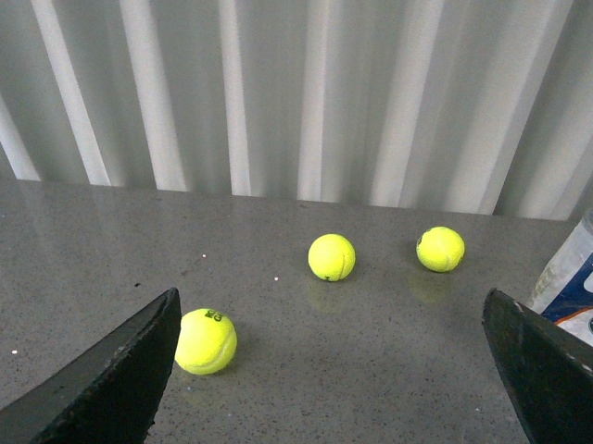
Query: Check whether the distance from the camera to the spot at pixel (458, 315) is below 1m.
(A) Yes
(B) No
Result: A
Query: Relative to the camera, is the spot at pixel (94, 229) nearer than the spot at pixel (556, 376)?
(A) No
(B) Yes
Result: A
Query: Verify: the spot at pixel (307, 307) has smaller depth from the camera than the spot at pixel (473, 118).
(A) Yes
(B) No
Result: A
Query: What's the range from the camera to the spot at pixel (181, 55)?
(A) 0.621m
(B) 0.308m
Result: A
